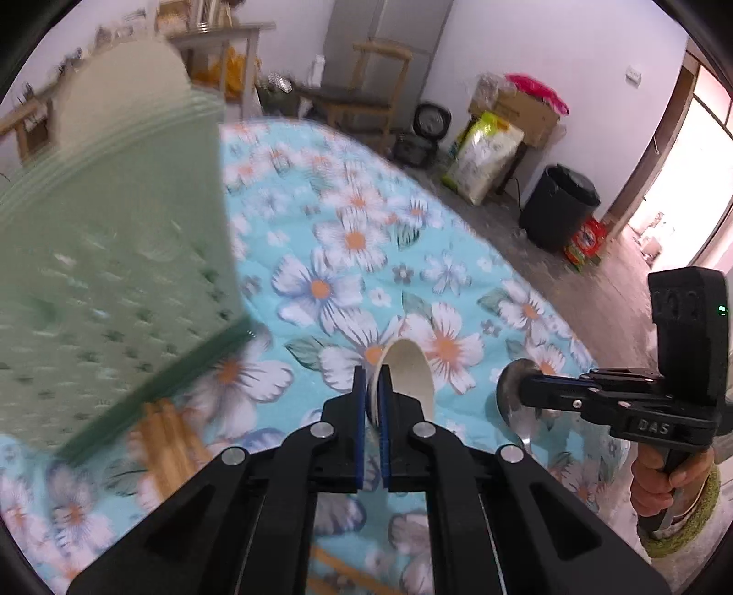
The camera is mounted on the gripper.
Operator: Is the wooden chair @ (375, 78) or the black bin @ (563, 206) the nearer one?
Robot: black bin
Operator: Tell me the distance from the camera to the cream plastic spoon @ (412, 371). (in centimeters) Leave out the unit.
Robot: 13.8
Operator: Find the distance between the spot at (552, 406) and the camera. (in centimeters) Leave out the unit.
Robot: 13.8
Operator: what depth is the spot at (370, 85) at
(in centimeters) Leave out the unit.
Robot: 143.9
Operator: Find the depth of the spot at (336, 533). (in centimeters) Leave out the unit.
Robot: 10.9
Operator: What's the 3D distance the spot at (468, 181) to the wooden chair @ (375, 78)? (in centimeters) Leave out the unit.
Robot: 96.2
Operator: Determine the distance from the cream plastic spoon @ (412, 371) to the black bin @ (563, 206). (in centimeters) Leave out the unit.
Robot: 153.8
